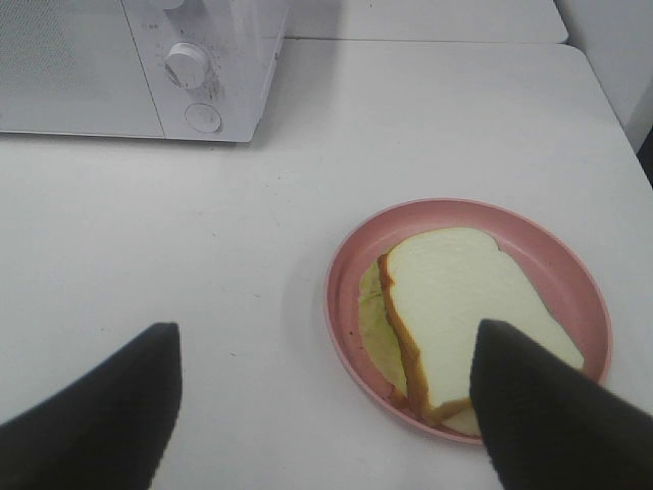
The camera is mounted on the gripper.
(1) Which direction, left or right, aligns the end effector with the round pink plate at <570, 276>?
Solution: right
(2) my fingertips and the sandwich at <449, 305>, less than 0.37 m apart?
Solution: yes
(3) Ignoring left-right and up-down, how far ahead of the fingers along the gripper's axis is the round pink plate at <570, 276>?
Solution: ~0.264 m
